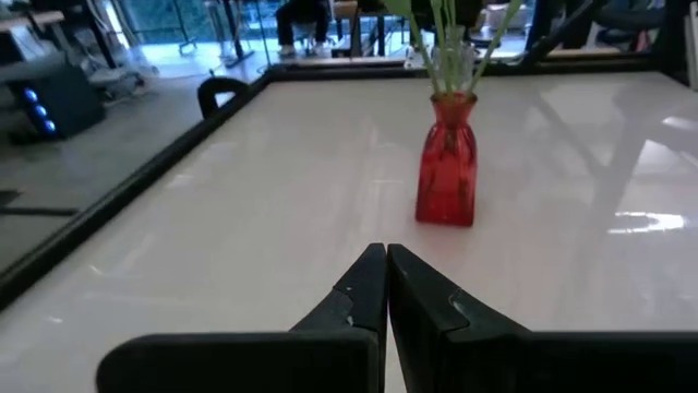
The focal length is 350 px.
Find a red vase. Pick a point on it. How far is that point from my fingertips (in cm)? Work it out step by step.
Where the fingertips would meet: pixel (385, 261), depth ≈ 11.0 cm
Red vase: pixel (449, 154), depth ≈ 29.3 cm
Ahead = object depth - fingertip depth = 29.3 - 11.0 = 18.3 cm
Right of the fingertips ≈ 7.0 cm
Down from the fingertips ≈ -5.7 cm
Distance = √(ahead² + right² + down²) = √(18.3² + 7.0² + (-5.7)²) = 20.4 cm
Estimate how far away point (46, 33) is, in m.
2.945
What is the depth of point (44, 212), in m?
1.936
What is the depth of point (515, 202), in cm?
34.3
